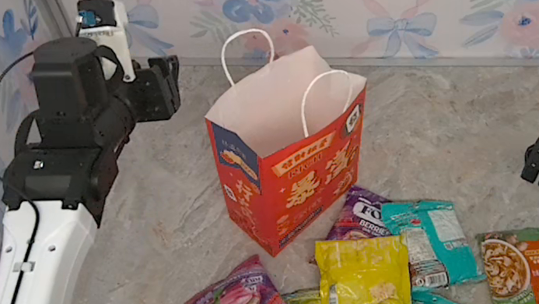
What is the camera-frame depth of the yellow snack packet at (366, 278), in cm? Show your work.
Opposite edges: (320, 282), (411, 275)
True span ≈ 14.1 cm
Span in the image = sqrt((411 - 320)^2 + (282 - 275)^2) = 91 px
Focal length ≈ 580 px
Depth = focal length * true span / span in the image = 580 * 14.1 / 91 = 89.9 cm
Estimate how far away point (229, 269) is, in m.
0.934
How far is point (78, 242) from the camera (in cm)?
48.7
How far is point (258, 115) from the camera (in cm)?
84.8
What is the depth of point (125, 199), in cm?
102.2
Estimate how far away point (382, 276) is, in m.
0.880
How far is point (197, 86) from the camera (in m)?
1.187
